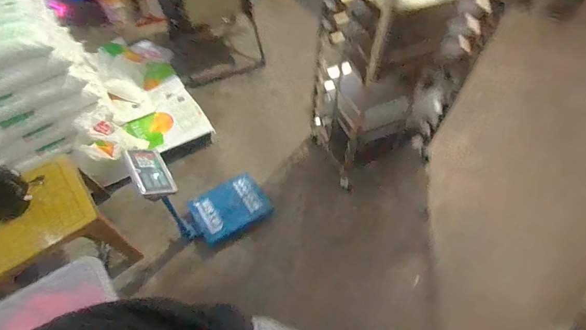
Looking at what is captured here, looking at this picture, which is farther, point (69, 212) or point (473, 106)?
point (473, 106)

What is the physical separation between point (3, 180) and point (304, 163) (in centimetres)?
155.5

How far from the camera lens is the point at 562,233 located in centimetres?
172.3

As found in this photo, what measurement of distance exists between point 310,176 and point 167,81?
1.365 m

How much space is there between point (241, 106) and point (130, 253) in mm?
1176

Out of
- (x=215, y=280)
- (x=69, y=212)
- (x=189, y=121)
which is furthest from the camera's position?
(x=189, y=121)

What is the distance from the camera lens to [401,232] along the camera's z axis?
1.884 metres

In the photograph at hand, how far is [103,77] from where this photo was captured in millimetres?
2178

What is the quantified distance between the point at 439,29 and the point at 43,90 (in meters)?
1.927

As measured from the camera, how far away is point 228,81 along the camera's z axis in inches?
106.66

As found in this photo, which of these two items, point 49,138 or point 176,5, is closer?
point 49,138

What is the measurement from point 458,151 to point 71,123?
2.351 meters

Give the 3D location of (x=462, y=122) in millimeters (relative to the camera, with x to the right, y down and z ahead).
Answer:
(1030, -255, 2088)

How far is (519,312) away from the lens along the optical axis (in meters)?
1.671

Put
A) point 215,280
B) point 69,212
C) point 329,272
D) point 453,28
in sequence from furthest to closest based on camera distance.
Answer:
point 329,272 > point 215,280 > point 453,28 > point 69,212

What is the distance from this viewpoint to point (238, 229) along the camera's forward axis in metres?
1.751

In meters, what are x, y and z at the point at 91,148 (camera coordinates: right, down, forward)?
(-1.110, -0.092, 1.741)

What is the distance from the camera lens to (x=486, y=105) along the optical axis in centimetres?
203.6

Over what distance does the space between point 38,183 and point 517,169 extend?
250.6 cm

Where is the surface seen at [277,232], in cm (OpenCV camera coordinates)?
(-10.1, 41.6, 200.5)

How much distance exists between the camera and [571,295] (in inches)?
62.32

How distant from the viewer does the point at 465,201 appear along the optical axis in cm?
204.3
